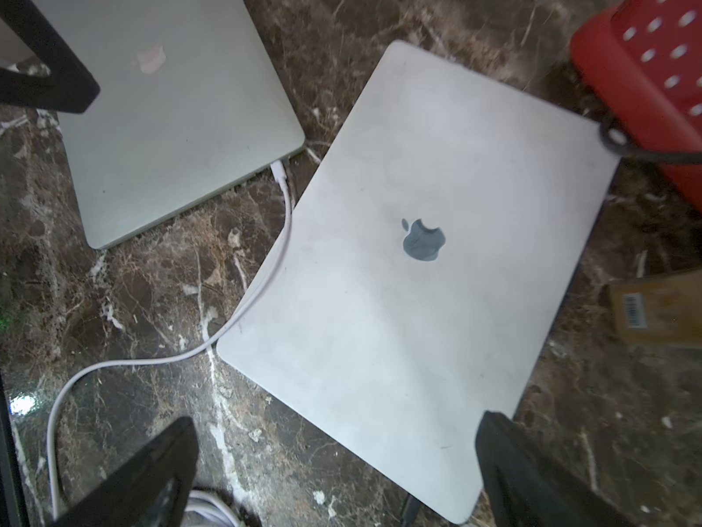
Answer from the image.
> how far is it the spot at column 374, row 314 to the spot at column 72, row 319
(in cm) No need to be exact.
About 27 centimetres.
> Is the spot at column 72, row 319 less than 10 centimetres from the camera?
No.
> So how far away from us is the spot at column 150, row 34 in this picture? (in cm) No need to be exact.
About 29 centimetres.
